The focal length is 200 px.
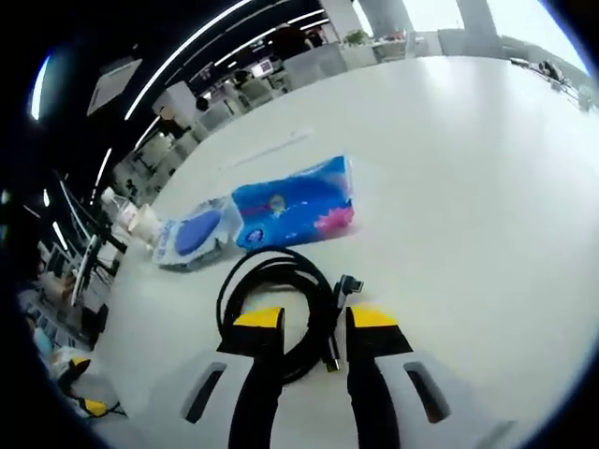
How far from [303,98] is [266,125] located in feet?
0.592

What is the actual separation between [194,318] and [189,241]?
0.122 metres

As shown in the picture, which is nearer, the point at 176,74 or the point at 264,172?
the point at 264,172

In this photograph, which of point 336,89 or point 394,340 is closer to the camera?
point 394,340

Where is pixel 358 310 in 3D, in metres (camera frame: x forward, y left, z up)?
(0.095, -0.026, -0.049)

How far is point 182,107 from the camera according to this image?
11.291 ft

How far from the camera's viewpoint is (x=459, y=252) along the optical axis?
116mm

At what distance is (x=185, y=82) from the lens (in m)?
3.364

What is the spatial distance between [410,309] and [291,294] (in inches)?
3.71

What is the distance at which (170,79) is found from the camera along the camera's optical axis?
10.097 feet

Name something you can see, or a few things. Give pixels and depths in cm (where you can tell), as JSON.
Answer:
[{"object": "blue packet", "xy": [295, 203], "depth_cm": 20.9}, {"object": "black cable coil", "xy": [321, 313]}, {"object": "white table", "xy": [468, 187], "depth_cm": 14.2}]

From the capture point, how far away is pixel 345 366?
0.102 m

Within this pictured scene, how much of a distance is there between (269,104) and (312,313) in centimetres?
90.1

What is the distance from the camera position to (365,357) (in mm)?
62

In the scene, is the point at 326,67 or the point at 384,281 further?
the point at 326,67

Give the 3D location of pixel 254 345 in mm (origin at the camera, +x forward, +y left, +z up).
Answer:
(67, 23, -53)

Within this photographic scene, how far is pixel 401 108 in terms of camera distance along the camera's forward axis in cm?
28.5

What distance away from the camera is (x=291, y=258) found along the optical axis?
0.549 feet
